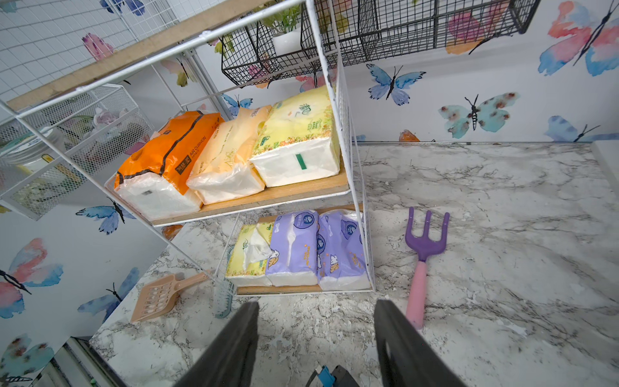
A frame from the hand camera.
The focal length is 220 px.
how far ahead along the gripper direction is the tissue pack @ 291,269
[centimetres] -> Approx. 23.2 centimetres.
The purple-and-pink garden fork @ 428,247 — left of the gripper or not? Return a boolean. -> False
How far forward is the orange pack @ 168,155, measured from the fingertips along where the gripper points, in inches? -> Something like 7.5 inches.
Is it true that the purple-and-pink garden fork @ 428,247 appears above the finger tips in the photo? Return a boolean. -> True.
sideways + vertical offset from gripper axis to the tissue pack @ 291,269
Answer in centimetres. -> The in-plane displacement from the gripper axis to the tissue pack @ 291,269 amounts to 3.9 centimetres to the left and 20.6 centimetres down.
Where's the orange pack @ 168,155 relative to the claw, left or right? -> left
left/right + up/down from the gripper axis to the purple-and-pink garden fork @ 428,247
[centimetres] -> Shift 21.9 centimetres to the right and 18.2 centimetres down.
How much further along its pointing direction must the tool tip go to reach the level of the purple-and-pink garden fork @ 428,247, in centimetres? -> Close to 26.1 centimetres.
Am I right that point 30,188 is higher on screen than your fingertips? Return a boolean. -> True.
